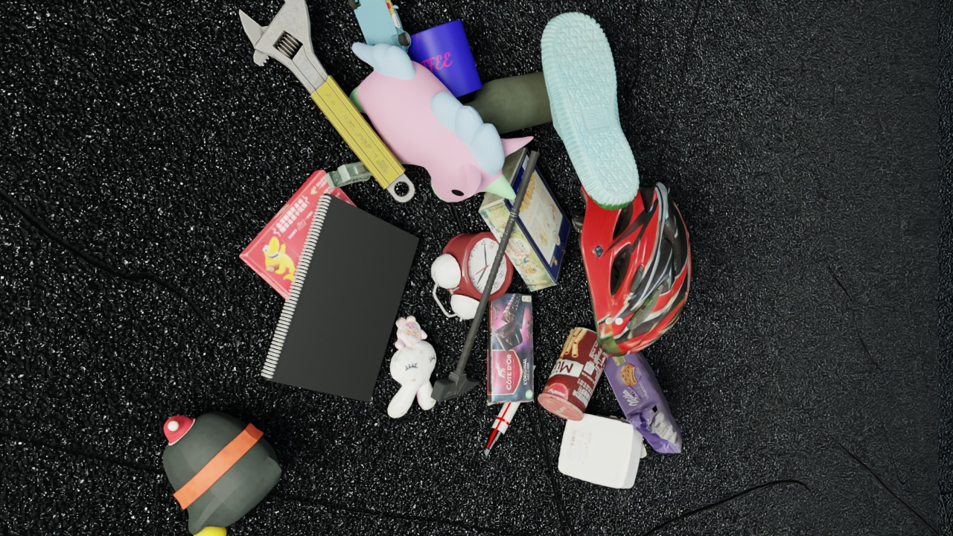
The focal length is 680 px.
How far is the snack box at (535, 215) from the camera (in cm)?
92.9
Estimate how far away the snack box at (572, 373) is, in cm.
101.0
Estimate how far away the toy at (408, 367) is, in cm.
83.9
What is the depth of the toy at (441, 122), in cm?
77.4
